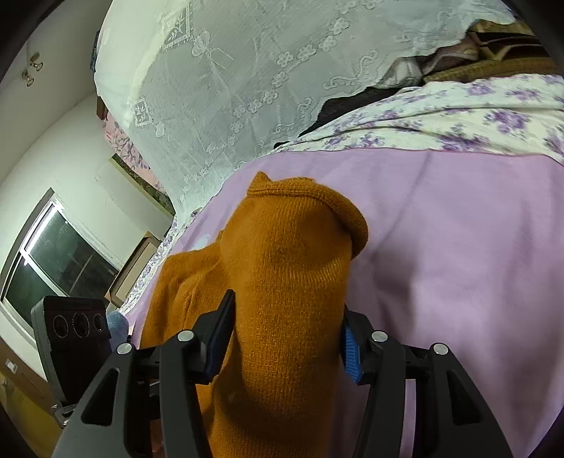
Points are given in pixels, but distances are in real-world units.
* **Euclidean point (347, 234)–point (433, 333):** 8.2 cm
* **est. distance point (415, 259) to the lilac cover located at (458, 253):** 3.5 cm
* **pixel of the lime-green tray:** not visible
